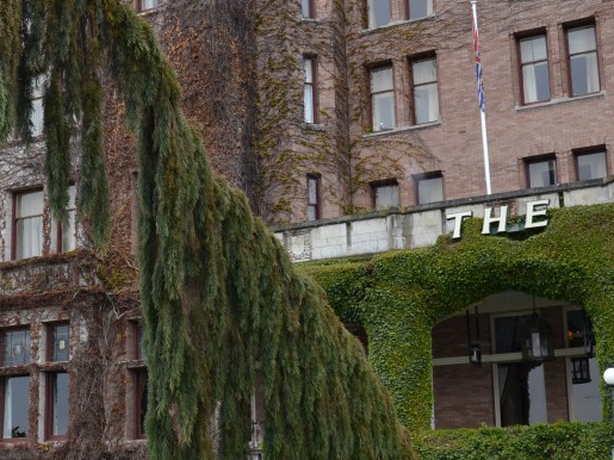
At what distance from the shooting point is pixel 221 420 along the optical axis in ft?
38.8

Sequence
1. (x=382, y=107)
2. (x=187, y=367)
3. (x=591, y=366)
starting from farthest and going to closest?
(x=382, y=107) > (x=591, y=366) > (x=187, y=367)

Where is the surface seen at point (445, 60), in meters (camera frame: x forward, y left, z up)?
(33.32, -4.14, 5.12)

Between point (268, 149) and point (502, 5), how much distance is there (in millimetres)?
8132

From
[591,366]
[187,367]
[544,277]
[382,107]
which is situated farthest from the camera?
[382,107]

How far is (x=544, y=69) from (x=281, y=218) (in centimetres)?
884

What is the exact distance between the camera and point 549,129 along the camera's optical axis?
31.7 meters

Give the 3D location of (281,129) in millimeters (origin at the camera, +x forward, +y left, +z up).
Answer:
(32348, 764, 3007)

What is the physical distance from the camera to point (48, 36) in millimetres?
11448

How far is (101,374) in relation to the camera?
3005cm

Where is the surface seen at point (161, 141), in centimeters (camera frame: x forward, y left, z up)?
(1158, 157, 96)

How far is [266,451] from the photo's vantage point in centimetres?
1190

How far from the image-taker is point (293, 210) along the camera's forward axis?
3143 centimetres

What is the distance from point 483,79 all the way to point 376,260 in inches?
367

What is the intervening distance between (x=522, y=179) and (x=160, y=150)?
21.6 metres

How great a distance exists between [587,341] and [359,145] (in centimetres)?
930

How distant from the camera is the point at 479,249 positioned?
81.6ft

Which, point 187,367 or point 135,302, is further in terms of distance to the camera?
point 135,302

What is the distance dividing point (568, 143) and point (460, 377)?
7.29m

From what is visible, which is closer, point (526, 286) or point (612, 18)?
point (526, 286)

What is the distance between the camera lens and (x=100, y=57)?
464 inches

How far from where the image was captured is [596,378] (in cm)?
2860
